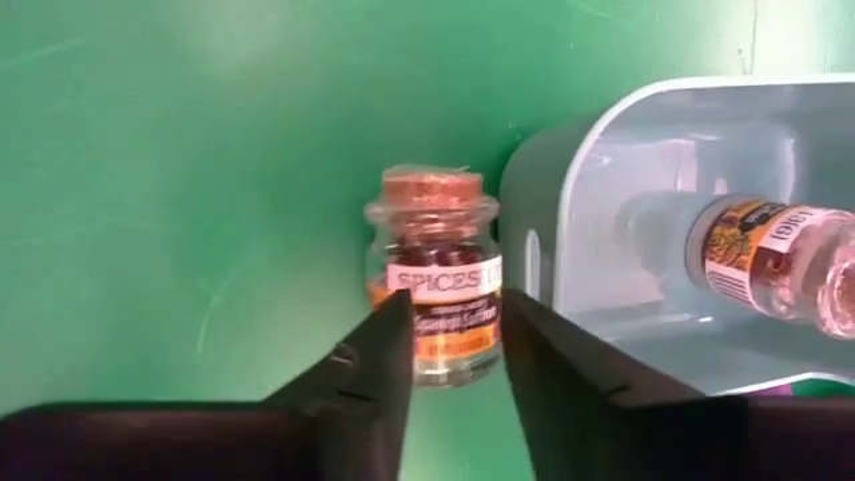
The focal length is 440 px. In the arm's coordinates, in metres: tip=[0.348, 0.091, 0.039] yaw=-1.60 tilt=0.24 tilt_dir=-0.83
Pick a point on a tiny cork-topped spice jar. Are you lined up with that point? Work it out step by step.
Tiny cork-topped spice jar: pixel (434, 301)
Spot straight below the gripper: (459, 302)
Offset right in the image: about -0.007 m
Offset up in the image: about 0.001 m
Image right, in the arm's axes = (cos(yaw), sin(yaw)) = (cos(-1.60), sin(-1.60)) = (-0.029, -1.000)
Image up, in the arm's axes = (-sin(yaw), cos(yaw)) = (1.000, -0.029)
Move = offset right * image right + offset up * image up = -0.007 * (-0.029, -1.000) + 0.001 * (1.000, -0.029) = (0.001, 0.007) m
New position = tip + move = (0.348, 0.091) + (0.001, 0.007) = (0.349, 0.098) m
Distance to move = sqrt(0.001^2 + 0.007^2) = 0.007 m
Lined up (within 0.02 m)? 0.007 < 0.02, so yes
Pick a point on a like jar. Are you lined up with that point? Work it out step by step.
Like jar: pixel (774, 261)
Spot straight below the gripper: (459, 302)
Offset right in the image: about 0.109 m
Offset up in the image: about 0.004 m
Image right, in the arm's axes = (cos(yaw), sin(yaw)) = (cos(-1.60), sin(-1.60)) = (-0.029, -1.000)
Image up, in the arm's axes = (-sin(yaw), cos(yaw)) = (1.000, -0.029)
Move = offset right * image right + offset up * image up = 0.109 * (-0.029, -1.000) + 0.004 * (1.000, -0.029) = (0.001, -0.109) m
New position = tip + move = (0.348, 0.091) + (0.001, -0.109) = (0.349, -0.018) m
Distance to move = sqrt(0.001^2 + (-0.109)^2) = 0.109 m
Lined up (within 0.02 m)? 0.109 >= 0.02, so no
